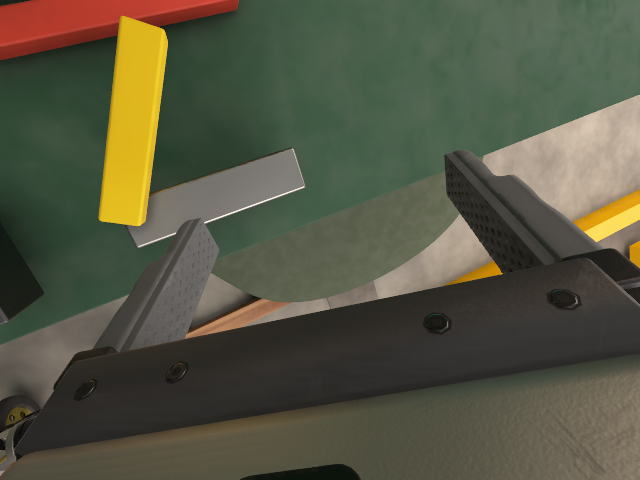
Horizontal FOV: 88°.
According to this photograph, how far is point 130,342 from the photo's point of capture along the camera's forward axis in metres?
0.097

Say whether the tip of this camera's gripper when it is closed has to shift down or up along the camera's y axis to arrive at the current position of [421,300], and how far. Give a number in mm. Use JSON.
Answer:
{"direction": "down", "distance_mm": 27}

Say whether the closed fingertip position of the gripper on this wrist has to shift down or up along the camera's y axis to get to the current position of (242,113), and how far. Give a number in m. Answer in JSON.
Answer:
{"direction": "up", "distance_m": 0.094}

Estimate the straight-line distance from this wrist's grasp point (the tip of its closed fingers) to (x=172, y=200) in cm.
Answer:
11.4

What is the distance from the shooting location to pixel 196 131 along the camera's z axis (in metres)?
0.278

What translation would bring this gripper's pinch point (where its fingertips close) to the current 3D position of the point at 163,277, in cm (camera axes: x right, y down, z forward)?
(-5.8, 2.9, -3.2)

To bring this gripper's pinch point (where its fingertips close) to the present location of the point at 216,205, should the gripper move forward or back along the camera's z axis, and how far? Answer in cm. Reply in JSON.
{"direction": "forward", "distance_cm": 7.0}

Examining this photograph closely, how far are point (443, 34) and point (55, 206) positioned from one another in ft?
1.252

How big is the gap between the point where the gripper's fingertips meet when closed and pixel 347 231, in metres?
1.094

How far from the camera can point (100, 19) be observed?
0.226 meters

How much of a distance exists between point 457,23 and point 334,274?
0.999 metres

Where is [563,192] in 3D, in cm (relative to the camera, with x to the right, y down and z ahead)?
(126.1, -24.6, 171.7)

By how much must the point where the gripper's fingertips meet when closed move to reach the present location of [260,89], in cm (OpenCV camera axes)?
(-5.2, -11.5, 13.5)

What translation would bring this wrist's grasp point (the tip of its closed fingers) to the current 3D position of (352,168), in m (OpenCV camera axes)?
(0.031, -0.055, 0.176)

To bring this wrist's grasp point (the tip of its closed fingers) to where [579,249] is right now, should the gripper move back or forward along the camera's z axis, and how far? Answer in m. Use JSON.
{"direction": "back", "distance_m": 0.074}

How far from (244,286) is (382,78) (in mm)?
969

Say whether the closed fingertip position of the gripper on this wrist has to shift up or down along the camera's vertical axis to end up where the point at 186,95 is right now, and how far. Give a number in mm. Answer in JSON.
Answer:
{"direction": "up", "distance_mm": 102}

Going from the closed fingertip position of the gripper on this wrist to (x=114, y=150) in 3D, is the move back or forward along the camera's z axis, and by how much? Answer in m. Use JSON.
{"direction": "forward", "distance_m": 0.031}

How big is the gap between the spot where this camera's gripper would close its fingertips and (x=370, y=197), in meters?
0.197

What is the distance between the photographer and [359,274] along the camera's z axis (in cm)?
130.5
